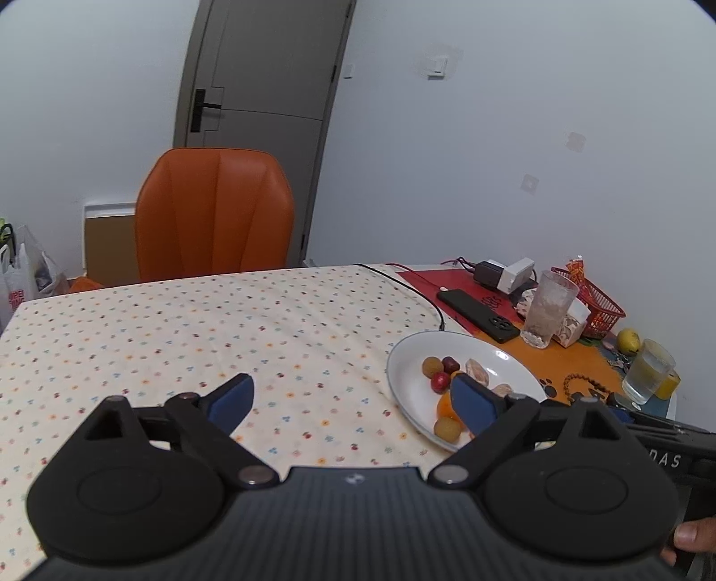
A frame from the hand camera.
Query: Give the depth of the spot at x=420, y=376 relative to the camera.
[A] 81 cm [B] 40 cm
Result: B
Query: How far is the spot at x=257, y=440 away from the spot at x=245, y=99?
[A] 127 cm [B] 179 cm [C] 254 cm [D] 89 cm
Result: B
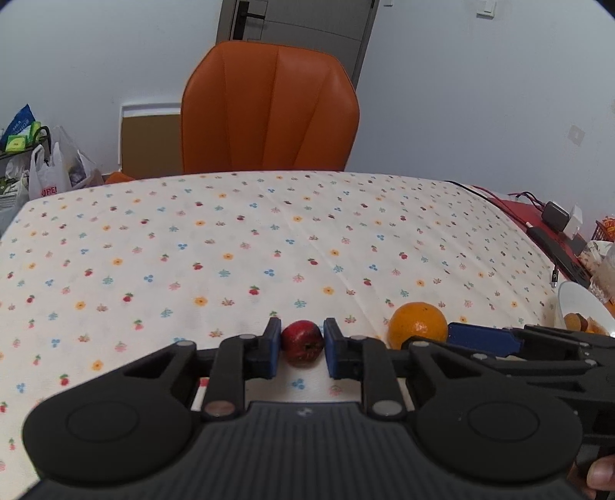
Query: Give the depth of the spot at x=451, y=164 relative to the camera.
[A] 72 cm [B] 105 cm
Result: B
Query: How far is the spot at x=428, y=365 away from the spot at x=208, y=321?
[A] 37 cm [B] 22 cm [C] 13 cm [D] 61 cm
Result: C
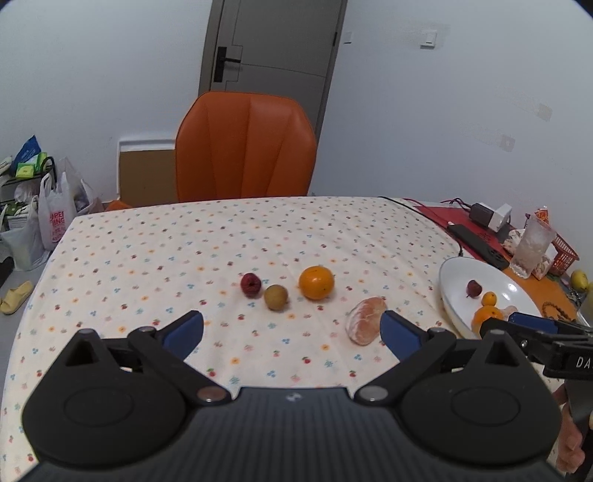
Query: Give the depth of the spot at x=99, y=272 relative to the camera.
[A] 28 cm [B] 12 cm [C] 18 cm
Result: A
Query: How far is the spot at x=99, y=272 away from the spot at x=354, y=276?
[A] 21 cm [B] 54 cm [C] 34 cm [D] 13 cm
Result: C
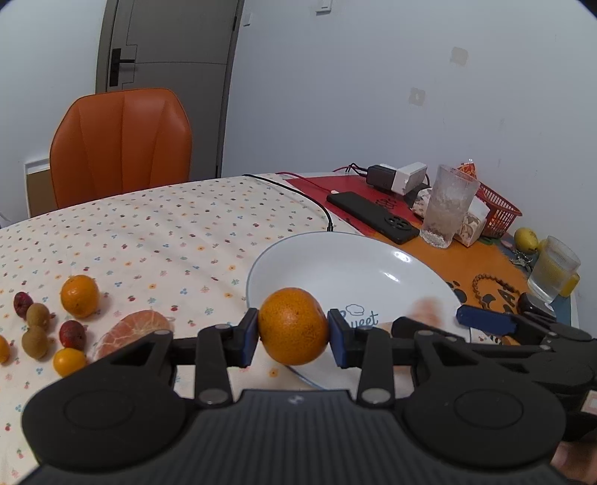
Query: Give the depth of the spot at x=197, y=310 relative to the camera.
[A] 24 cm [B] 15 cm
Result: A
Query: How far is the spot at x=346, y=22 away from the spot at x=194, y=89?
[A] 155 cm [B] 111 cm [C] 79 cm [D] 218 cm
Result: B
